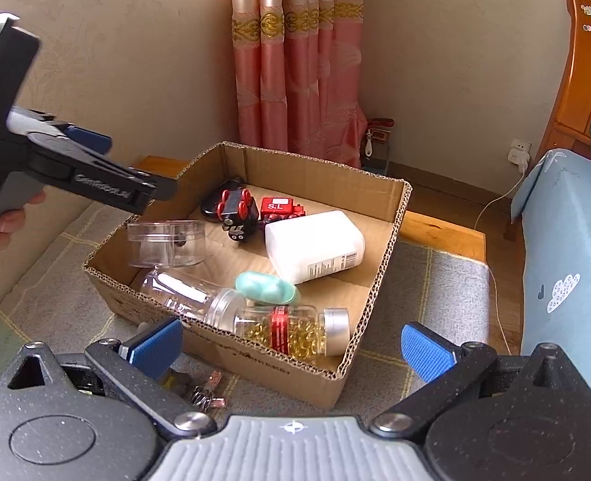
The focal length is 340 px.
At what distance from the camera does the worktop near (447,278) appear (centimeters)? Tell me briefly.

The worktop near (447,278) appears at a camera distance of 36.0cm.

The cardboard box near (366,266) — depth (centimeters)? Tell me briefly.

The cardboard box near (366,266) appears at a camera distance of 35.1cm.

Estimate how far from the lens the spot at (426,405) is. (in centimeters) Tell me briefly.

Seen from the camera, the spot at (426,405) lies at a depth of 6.1cm.

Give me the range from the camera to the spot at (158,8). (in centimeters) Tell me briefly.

The spot at (158,8) has a depth from the camera of 44.6cm.

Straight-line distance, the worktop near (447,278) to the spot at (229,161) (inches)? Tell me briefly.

The real-world distance between the worktop near (447,278) and the spot at (229,161) is approximately 12.3in.

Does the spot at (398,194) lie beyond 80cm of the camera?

no

